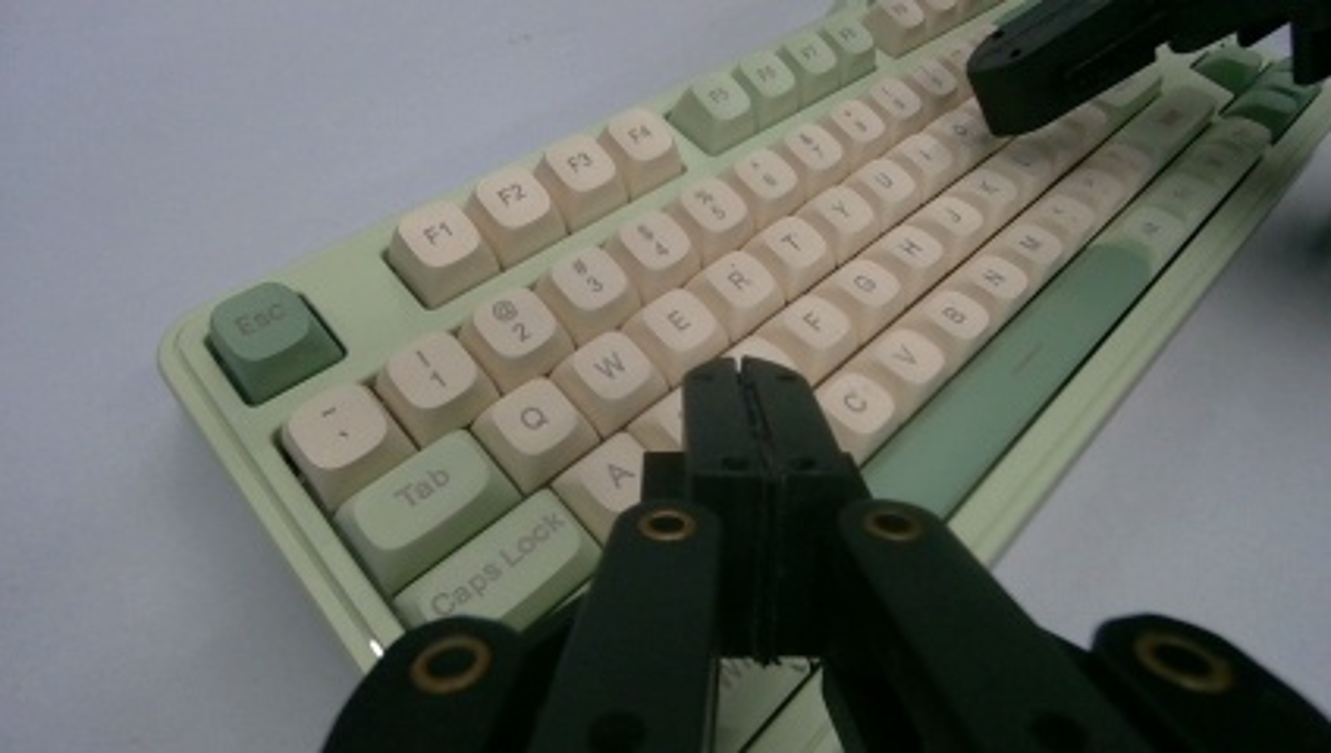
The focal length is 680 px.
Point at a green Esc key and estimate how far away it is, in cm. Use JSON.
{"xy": [271, 334], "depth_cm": 12.6}
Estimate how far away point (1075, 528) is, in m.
0.16
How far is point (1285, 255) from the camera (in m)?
0.23
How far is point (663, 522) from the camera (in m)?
0.07
